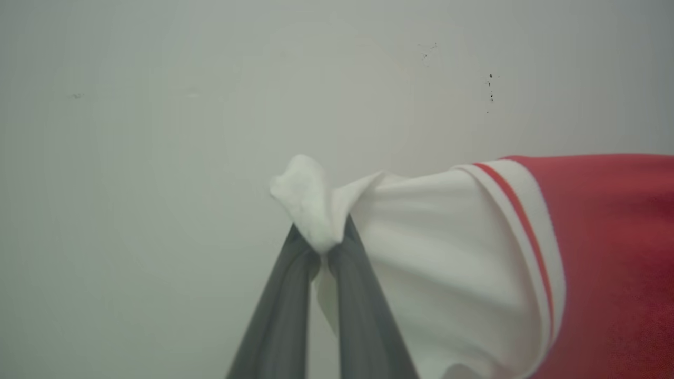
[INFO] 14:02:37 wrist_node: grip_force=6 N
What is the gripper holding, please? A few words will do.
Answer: A pinch of white fabric
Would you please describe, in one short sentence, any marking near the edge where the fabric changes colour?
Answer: A thin red stripe runs along the white band beside the red section.
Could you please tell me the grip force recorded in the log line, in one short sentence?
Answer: The recorded grip force is 6 N.
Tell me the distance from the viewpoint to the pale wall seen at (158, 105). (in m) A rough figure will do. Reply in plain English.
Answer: It's about 0.35 m away.
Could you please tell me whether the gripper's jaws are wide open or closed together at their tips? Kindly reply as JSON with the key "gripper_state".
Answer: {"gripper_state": "closed together at the tips"}
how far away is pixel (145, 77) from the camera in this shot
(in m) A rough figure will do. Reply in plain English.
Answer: Close to 0.36 m.
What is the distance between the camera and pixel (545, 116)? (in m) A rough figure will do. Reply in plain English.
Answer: Approximately 0.42 m.
